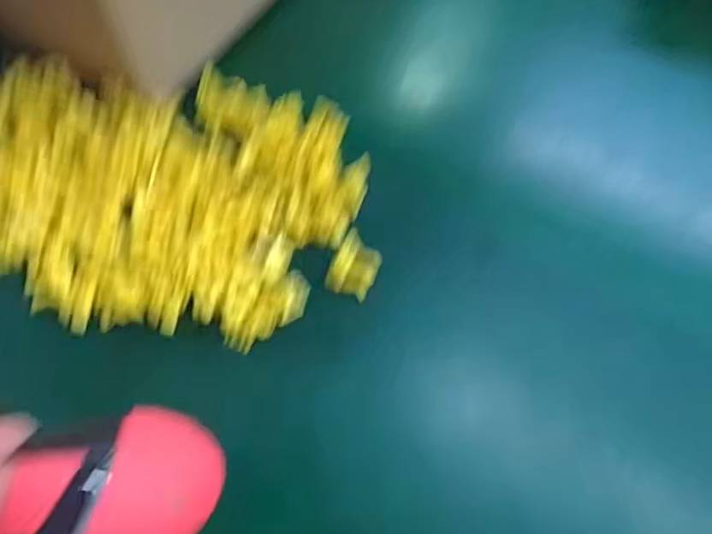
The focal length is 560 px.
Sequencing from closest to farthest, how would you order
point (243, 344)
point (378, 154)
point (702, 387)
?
point (243, 344) → point (702, 387) → point (378, 154)

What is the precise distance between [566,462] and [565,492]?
0.041 meters

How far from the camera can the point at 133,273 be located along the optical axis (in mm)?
391

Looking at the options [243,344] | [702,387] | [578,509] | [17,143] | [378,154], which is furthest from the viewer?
[378,154]

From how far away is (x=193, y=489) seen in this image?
224mm

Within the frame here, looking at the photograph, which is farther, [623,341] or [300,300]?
[623,341]

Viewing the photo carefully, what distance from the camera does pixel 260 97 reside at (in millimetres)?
449

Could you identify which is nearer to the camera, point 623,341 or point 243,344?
point 243,344

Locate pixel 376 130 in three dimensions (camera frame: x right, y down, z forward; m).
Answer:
(0.038, -0.257, 1.057)

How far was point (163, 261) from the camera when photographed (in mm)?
395

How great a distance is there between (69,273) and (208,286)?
0.323 feet

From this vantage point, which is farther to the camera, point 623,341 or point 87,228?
point 623,341

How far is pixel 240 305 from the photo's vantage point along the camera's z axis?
385mm

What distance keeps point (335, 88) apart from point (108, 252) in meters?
0.763

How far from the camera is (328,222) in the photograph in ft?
1.362

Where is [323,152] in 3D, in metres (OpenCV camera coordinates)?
(-0.025, -0.088, 0.433)

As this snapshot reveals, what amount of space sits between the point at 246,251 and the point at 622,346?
1.917 ft

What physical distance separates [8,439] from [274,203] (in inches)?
9.76

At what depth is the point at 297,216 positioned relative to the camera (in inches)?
16.25

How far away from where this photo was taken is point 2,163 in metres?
0.415

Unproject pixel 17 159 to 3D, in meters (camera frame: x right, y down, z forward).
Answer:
(-0.252, -0.080, 0.418)

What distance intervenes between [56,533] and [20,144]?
0.324 m

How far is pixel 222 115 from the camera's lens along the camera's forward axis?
451 mm
